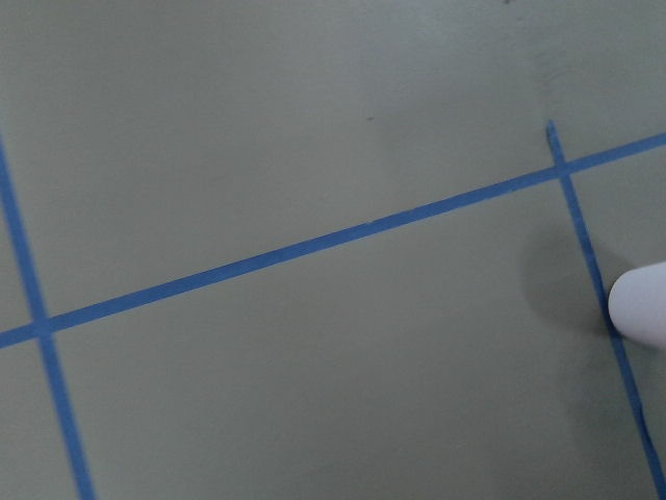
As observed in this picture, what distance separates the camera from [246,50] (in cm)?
31.3

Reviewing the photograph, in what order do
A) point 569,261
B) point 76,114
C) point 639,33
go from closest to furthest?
point 76,114
point 569,261
point 639,33

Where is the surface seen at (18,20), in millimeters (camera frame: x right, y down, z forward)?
(-190, -140, 290)

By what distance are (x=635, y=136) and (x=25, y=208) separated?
417 millimetres

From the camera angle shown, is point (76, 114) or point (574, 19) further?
point (574, 19)

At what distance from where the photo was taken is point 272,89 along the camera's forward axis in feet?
1.032

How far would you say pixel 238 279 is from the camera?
30.3 cm

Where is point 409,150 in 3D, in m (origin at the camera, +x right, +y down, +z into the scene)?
(0.051, -0.069, 0.328)

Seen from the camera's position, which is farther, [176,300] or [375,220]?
[375,220]

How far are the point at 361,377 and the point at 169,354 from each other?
0.121 m

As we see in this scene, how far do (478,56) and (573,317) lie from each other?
0.196 metres

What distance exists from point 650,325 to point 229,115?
0.297m

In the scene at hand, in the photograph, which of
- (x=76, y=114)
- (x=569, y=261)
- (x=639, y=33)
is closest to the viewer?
(x=76, y=114)

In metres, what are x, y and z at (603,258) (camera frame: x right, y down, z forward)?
(0.194, 0.004, 0.348)

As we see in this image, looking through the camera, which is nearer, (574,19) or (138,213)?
(138,213)

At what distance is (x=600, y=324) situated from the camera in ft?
1.131

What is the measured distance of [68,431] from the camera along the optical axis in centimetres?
28.1

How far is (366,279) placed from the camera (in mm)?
317

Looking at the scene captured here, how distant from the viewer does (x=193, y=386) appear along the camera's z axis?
0.965 ft

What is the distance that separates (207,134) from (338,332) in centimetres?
15.1

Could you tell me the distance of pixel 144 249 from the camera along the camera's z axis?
0.965 feet

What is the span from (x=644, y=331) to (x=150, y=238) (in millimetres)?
319

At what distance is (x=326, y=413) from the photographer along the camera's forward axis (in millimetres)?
307
